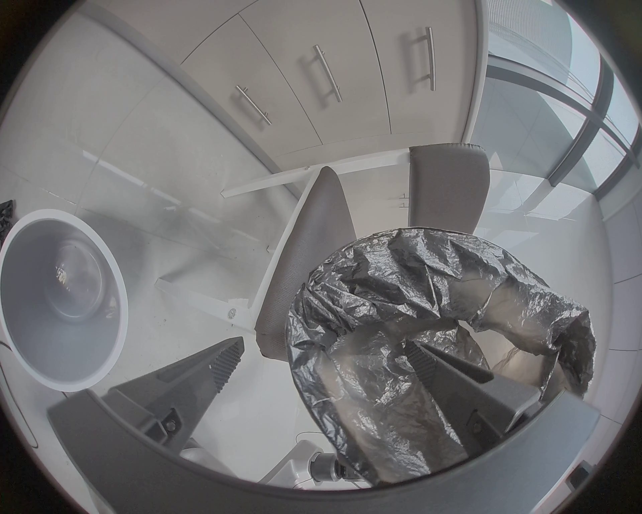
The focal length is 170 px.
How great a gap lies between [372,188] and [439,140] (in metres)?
0.348

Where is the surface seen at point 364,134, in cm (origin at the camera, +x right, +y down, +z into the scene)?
(13.2, -37.4, 45.2)

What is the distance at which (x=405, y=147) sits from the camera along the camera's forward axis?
18.21 inches

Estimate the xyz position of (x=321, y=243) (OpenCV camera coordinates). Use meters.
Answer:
(0.001, -0.022, 0.276)

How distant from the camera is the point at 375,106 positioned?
0.350m

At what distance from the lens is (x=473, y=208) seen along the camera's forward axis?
33.6cm

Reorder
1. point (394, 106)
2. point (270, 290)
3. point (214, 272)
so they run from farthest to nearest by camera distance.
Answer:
point (214, 272) → point (394, 106) → point (270, 290)

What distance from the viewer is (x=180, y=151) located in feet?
1.253

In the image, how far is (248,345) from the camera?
0.700 metres

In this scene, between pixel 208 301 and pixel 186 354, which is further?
pixel 186 354

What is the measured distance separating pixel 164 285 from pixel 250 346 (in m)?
0.503

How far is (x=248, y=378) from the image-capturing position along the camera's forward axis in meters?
0.675

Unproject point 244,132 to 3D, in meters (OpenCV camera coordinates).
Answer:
(-0.260, -0.427, 0.480)

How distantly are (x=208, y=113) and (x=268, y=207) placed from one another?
46.8cm

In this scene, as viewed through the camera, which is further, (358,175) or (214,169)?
(358,175)

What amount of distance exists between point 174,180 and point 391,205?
2.900 feet

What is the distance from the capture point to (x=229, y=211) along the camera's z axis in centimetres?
58.6

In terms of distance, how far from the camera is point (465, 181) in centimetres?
29.2

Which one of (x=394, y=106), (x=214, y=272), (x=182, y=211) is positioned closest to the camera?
(x=394, y=106)

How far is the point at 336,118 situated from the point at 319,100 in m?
0.073

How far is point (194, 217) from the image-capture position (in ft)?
1.524

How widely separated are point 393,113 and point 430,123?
0.108 meters

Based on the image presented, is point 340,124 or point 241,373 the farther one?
point 241,373
